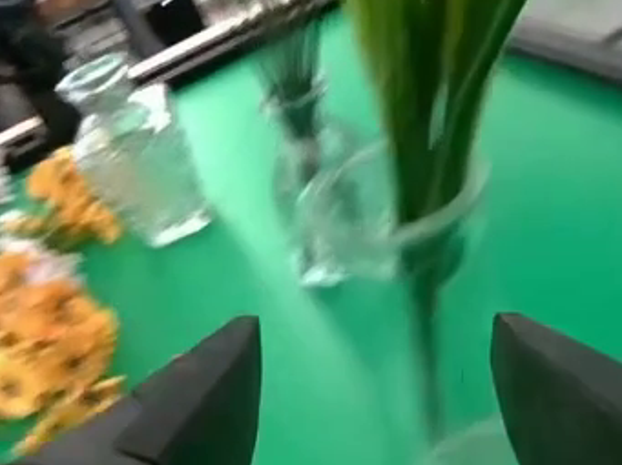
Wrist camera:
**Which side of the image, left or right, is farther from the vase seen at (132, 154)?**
Right.

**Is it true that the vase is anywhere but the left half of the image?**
No.

